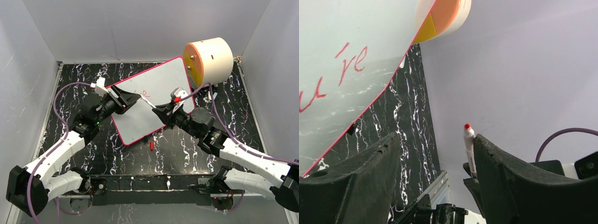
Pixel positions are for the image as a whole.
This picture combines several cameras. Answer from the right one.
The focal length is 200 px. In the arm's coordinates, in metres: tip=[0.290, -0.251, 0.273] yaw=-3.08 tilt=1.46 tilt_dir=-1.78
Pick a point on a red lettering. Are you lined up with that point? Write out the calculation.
Red lettering: pixel (300, 103)
Where the gripper would land if lowered vertically: (301, 153)
Error right in the picture: about -0.054 m
Error up in the picture: about 0.018 m
Picture right, in the arm's axes = (cos(yaw), sin(yaw)) = (cos(-3.08), sin(-3.08)) = (-0.998, -0.062)
Picture up, in the arm's axes = (-sin(yaw), cos(yaw)) = (0.062, -0.998)
Move = error right * picture right + error up * picture up = -0.054 * (-0.998, -0.062) + 0.018 * (0.062, -0.998) = (0.055, -0.015) m
Target = tip + move = (0.290, -0.251) + (0.055, -0.015) = (0.345, -0.266) m
Distance to move = sqrt(0.055^2 + (-0.015)^2) = 0.057 m
Lined up (within 0.02 m)? 0.057 >= 0.02, so no
